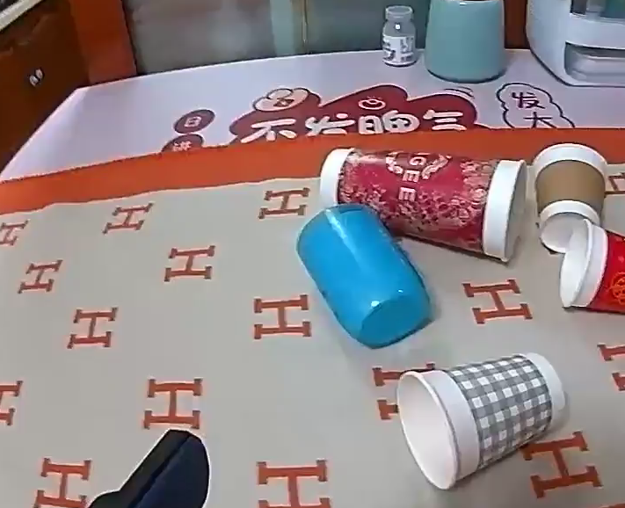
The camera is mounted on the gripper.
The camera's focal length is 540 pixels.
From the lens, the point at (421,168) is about 43.8 centimeters away.
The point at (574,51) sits 65.6 centimeters from the camera.
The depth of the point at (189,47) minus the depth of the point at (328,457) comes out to 56.2 centimeters.
